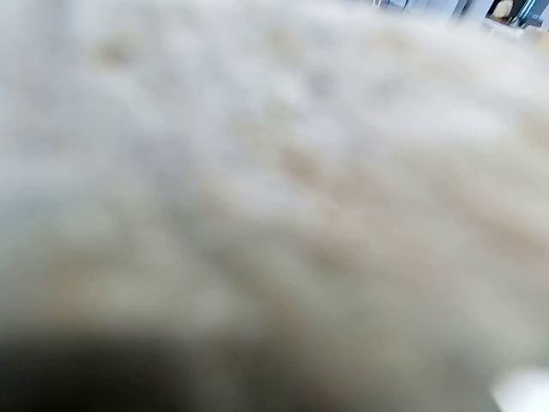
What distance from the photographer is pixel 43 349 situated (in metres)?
0.112
